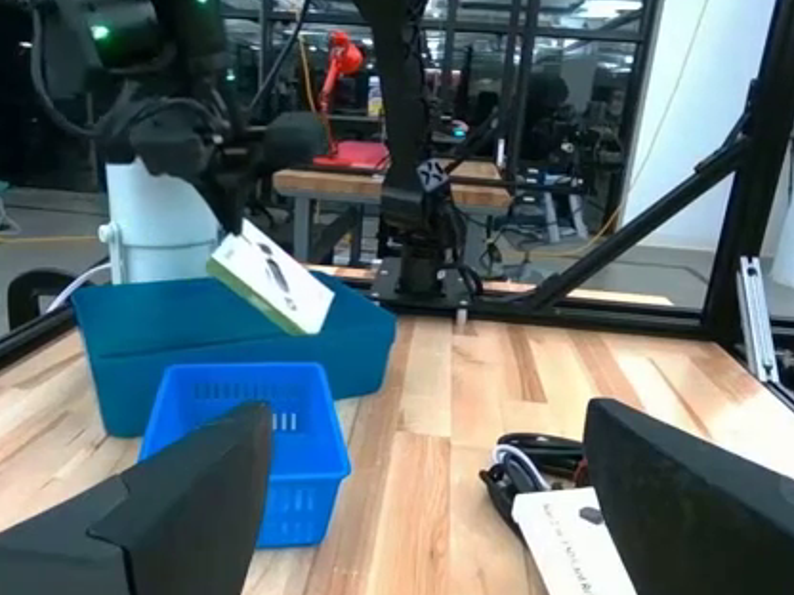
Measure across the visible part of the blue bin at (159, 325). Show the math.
Actual span ≈ 25.6 cm
Opposite edges: (91, 366), (385, 312)
Span in the image = √((385 - 91)² + (366 - 312)²) = 299 px
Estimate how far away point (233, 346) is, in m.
0.471
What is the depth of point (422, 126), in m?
0.671
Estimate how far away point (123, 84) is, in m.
0.443
